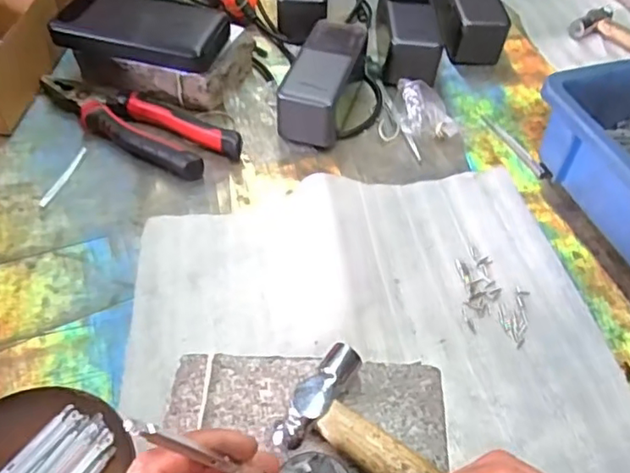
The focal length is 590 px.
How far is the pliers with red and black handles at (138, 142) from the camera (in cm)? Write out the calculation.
Edge pixels: (40, 80), (239, 160)
Physical size ≈ 19.6 cm
Apparent size = √((239 − 40)² + (160 − 80)²) = 214 px
Distance from the camera = focal length × physical size ÷ apparent size = 590 × 19.6 ÷ 214 = 54.0 cm
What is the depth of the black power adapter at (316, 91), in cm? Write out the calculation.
Edge pixels: (347, 23), (296, 143)
Physical size ≈ 12.3 cm
Apparent size = √((347 − 296)² + (143 − 23)²) = 130 px
Distance from the camera = focal length × physical size ÷ apparent size = 590 × 12.3 ÷ 130 = 55.8 cm
